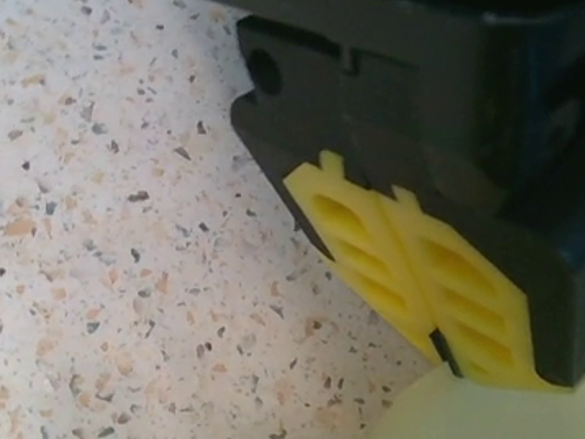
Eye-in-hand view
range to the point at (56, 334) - 126 millimetres.
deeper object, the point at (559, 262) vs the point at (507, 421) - The point at (507, 421).
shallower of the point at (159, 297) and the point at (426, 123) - The point at (426, 123).
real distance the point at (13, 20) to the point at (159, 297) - 68 millimetres.
